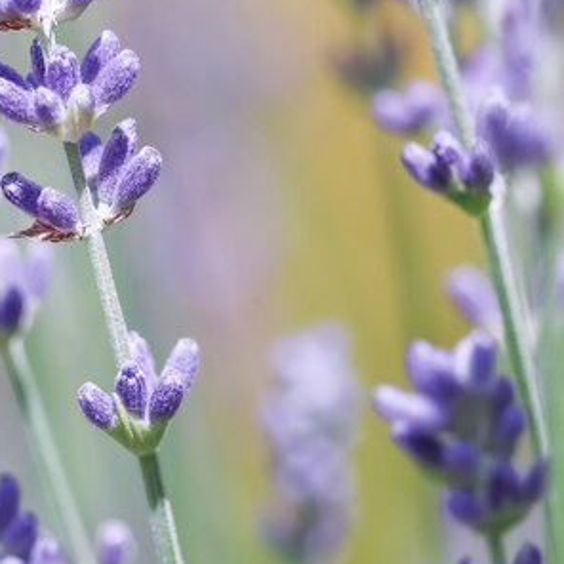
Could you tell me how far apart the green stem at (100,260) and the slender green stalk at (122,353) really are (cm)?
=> About 1 cm, straight-line.
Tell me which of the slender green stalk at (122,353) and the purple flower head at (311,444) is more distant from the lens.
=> The more distant is the purple flower head.
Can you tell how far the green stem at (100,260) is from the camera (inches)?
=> It's about 9 in away.
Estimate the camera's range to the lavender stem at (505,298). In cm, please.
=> It's about 23 cm away.
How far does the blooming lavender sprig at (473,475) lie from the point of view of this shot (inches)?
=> The camera is 9 in from the blooming lavender sprig at (473,475).
